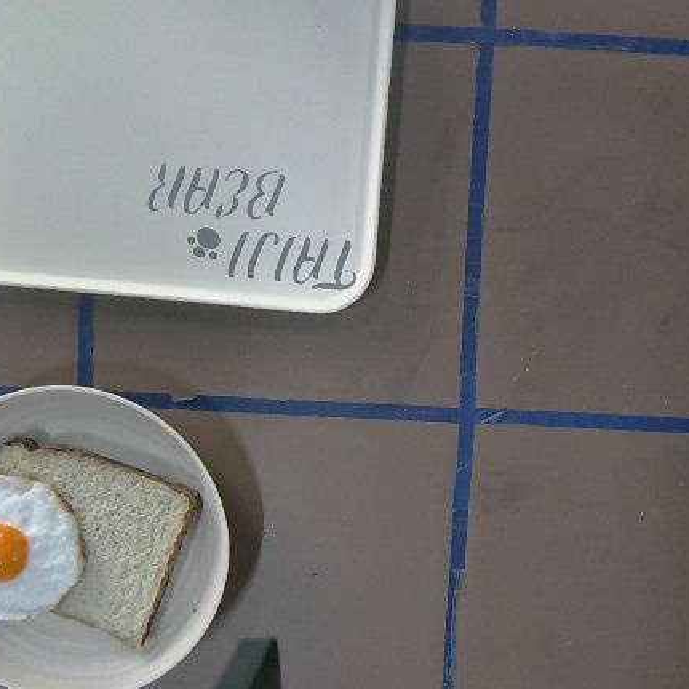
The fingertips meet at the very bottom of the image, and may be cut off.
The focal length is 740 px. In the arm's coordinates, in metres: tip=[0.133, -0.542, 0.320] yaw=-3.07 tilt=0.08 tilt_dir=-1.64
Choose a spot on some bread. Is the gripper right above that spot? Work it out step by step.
Bread: at (135, 515)
Where the gripper would land: (461, 466)
Error right in the picture ≈ -0.204 m
Error up in the picture ≈ -0.023 m
Picture right, in the arm's axes = (cos(yaw), sin(yaw)) = (cos(-3.07), sin(-3.07)) = (-0.997, -0.072)
Picture up, in the arm's axes = (-sin(yaw), cos(yaw)) = (0.072, -0.997)
Move = error right × picture right + error up × picture up = -0.204 × (-0.997, -0.072) + (-0.023) × (0.072, -0.997) = (0.202, 0.038) m
Target = tip + move = (0.133, -0.542) + (0.202, 0.038) = (0.335, -0.504) m
Length of the move = √(0.202² + 0.038²) = 0.206 m
Lined up (within 0.02 m)? 0.206 ≥ 0.02, so no
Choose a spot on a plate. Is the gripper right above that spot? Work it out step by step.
Plate: at (47, 656)
Where the gripper would land: (461, 466)
Error right in the picture ≈ -0.270 m
Error up in the picture ≈ -0.117 m
Picture right, in the arm's axes = (cos(yaw), sin(yaw)) = (cos(-3.07), sin(-3.07)) = (-0.997, -0.072)
Picture up, in the arm's axes = (-sin(yaw), cos(yaw)) = (0.072, -0.997)
Move = error right × picture right + error up × picture up = -0.270 × (-0.997, -0.072) + (-0.117) × (0.072, -0.997) = (0.261, 0.136) m
Target = tip + move = (0.133, -0.542) + (0.261, 0.136) = (0.394, -0.406) m
Length of the move = √(0.261² + 0.136²) = 0.294 m
Lined up (within 0.02 m)? 0.294 ≥ 0.02, so no
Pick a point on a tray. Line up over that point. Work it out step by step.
Tray: at (181, 151)
Where the gripper would land: (461, 466)
Error right in the picture ≈ -0.173 m
Error up in the picture ≈ 0.204 m
Picture right, in the arm's axes = (cos(yaw), sin(yaw)) = (cos(-3.07), sin(-3.07)) = (-0.997, -0.072)
Picture up, in the arm's axes = (-sin(yaw), cos(yaw)) = (0.072, -0.997)
Move = error right × picture right + error up × picture up = -0.173 × (-0.997, -0.072) + 0.204 × (0.072, -0.997) = (0.187, -0.191) m
Target = tip + move = (0.133, -0.542) + (0.187, -0.191) = (0.320, -0.733) m
Length of the move = √(0.187² + (-0.191)²) = 0.267 m
Lined up already (within 0.02 m)? 0.267 ≥ 0.02, so no
